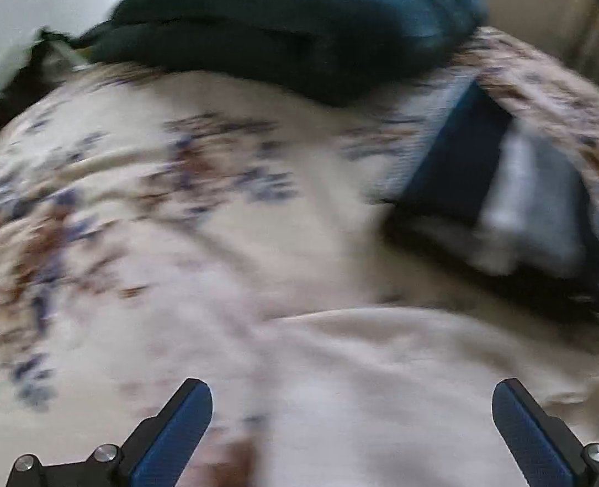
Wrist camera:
What's the range from the camera to the point at [86, 412]?
238 mm
Check: the point at [467, 252] nearer than 400 mm to camera?
Yes
Are the camera and the point at [303, 486] less than 300 mm apart?
Yes
Tell me the distance from the camera to the point at [116, 368].
268 mm
How far off is the point at [406, 351] from whoever took this picture?
280 mm
What distance separates the point at [594, 434] from the camera?
214 mm
